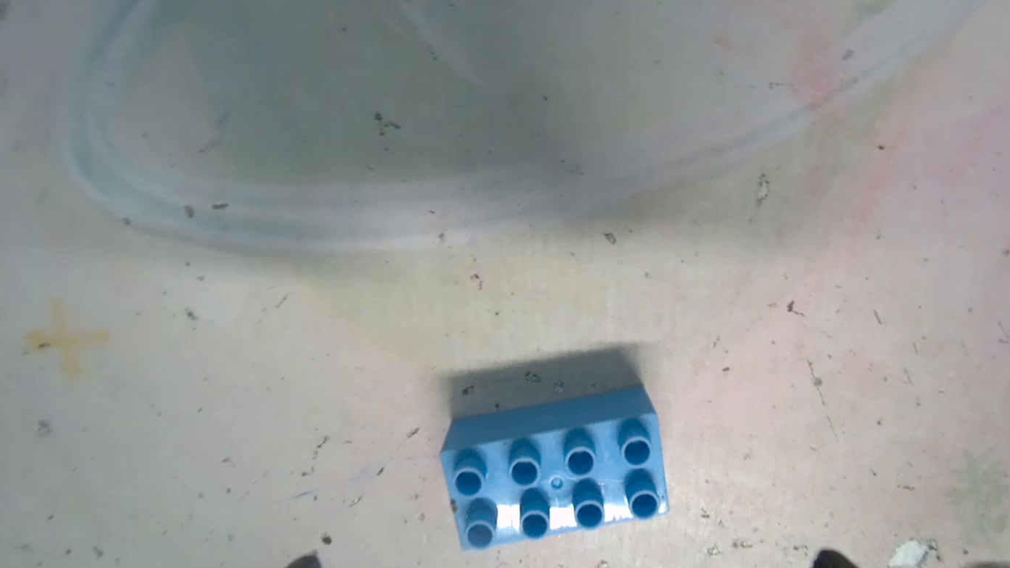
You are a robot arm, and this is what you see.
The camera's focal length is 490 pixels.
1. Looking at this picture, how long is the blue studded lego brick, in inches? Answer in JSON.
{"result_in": 2.4}
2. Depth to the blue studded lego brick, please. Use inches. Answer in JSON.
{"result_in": 5.8}
